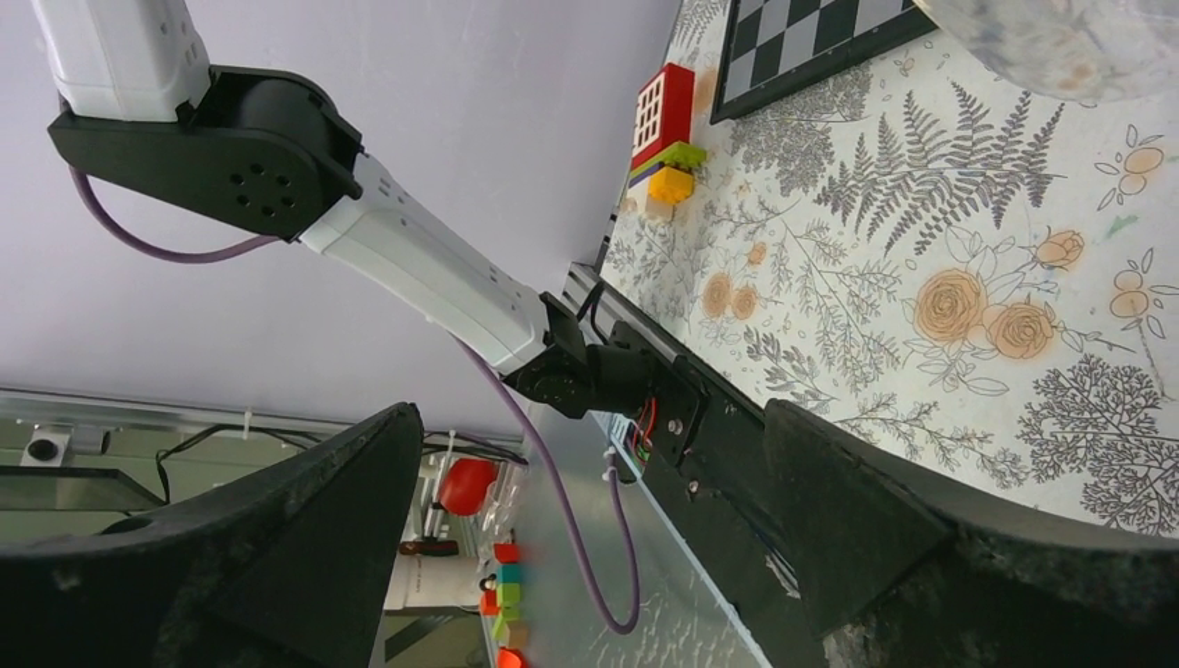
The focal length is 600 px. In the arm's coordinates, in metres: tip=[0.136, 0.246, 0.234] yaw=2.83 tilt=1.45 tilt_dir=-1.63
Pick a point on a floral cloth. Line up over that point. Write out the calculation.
Floral cloth: pixel (911, 267)
Going straight down, the gripper lands at: (1121, 482)
Offset right in the picture ≈ -0.063 m
Offset up in the picture ≈ 0.132 m
Picture right, in the arm's axes = (cos(yaw), sin(yaw)) = (cos(2.83), sin(2.83)) = (-0.952, 0.307)
Picture up, in the arm's axes = (-sin(yaw), cos(yaw)) = (-0.307, -0.952)
Move = offset right × picture right + offset up × picture up = -0.063 × (-0.952, 0.307) + 0.132 × (-0.307, -0.952) = (0.019, -0.145) m
Goal = tip + move = (0.136, 0.246) + (0.019, -0.145) = (0.155, 0.101) m
Distance to move = √(0.019² + (-0.145)²) = 0.146 m
Lined up to begin with (within 0.02 m)? 0.146 ≥ 0.02, so no
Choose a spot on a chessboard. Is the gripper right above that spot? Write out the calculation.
Chessboard: pixel (795, 41)
Going straight down, the gripper lands at: (1121, 482)
Offset right in the picture ≈ -0.090 m
Offset up in the picture ≈ 0.335 m
Picture right, in the arm's axes = (cos(yaw), sin(yaw)) = (cos(2.83), sin(2.83)) = (-0.952, 0.307)
Picture up, in the arm's axes = (-sin(yaw), cos(yaw)) = (-0.307, -0.952)
Move = offset right × picture right + offset up × picture up = -0.090 × (-0.952, 0.307) + 0.335 × (-0.307, -0.952) = (-0.017, -0.347) m
Goal = tip + move = (0.136, 0.246) + (-0.017, -0.347) = (0.119, -0.101) m
Distance to move = √((-0.017)² + (-0.347)²) = 0.347 m
Lined up (within 0.02 m)? 0.347 ≥ 0.02, so no
